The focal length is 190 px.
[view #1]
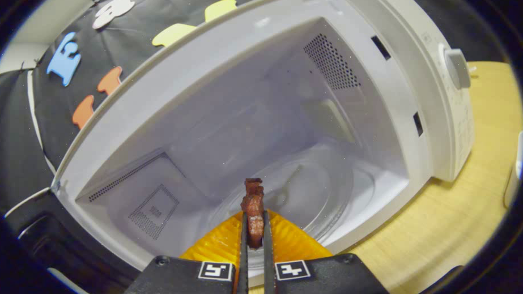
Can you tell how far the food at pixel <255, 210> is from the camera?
137 mm

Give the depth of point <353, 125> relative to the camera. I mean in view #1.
175 mm

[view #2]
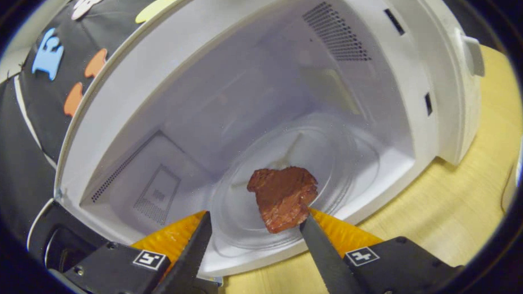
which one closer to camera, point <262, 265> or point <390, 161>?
point <390, 161>

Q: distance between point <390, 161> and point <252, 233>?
182 mm

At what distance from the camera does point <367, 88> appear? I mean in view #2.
133 mm

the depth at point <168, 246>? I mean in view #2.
84 mm

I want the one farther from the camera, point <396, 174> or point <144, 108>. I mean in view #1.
point <396, 174>

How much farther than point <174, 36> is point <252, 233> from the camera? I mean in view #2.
135 mm

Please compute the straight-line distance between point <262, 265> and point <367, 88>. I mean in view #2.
246 mm

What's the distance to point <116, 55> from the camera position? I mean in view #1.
411 mm

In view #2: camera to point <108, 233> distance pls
111 mm

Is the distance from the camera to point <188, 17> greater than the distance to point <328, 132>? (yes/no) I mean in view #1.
yes

